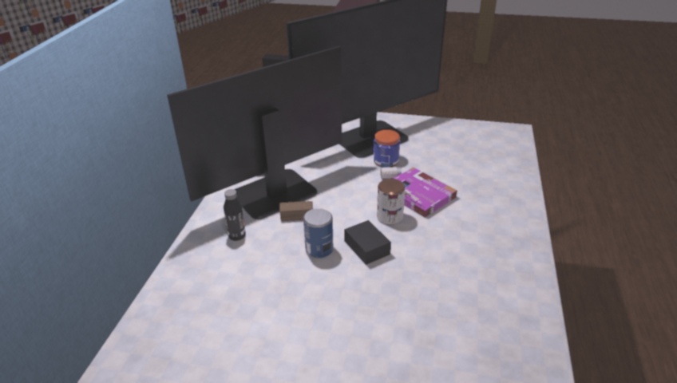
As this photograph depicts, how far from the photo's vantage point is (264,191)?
1.608 m

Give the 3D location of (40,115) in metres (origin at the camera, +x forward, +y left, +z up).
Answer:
(1.387, 0.765, 0.196)

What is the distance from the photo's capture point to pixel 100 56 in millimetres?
1599

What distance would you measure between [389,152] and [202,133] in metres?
0.594

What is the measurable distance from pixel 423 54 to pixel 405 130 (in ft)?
0.882

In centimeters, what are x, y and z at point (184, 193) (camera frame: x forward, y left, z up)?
(223.7, 63.6, -0.8)

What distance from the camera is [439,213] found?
1527 mm

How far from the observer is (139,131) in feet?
6.067

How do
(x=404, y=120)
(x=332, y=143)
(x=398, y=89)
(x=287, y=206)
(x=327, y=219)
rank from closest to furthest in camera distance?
1. (x=327, y=219)
2. (x=287, y=206)
3. (x=332, y=143)
4. (x=398, y=89)
5. (x=404, y=120)

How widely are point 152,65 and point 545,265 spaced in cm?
142.7

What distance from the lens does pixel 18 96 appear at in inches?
51.57

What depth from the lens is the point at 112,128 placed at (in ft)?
5.563

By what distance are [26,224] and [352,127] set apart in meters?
1.062

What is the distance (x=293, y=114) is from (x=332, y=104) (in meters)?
0.135

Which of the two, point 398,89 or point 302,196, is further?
point 398,89

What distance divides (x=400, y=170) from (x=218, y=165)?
55.2cm

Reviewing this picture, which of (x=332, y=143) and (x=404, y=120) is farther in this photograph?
(x=404, y=120)

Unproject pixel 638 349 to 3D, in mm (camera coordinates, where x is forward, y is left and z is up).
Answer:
(2166, -1201, -632)

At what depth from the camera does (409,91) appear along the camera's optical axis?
1.854 m

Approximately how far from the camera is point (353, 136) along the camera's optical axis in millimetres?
1868

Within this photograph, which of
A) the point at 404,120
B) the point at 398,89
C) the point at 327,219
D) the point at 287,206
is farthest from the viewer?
the point at 404,120

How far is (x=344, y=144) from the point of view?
71.87 inches
